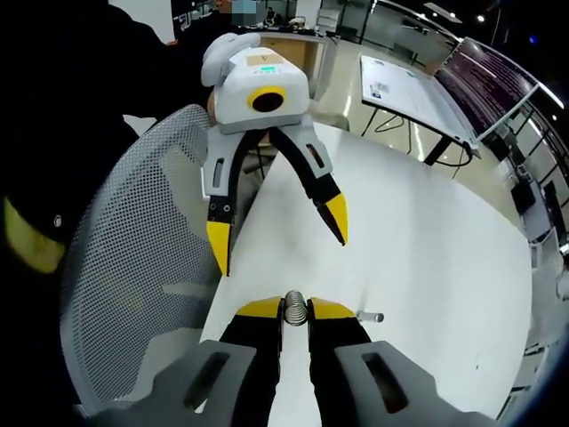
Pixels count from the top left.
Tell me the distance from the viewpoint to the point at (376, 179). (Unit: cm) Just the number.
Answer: 34.1
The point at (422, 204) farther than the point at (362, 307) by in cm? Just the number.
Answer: 9.1
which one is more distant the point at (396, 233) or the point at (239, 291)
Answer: point at (396, 233)
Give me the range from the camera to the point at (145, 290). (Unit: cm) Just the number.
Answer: 16.7
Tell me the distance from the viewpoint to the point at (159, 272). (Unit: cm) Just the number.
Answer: 18.7
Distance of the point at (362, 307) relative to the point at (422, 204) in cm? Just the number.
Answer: 25.0
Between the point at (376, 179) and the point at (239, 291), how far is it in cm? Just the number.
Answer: 31.4
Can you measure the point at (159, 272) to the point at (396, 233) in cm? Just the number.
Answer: 36.3
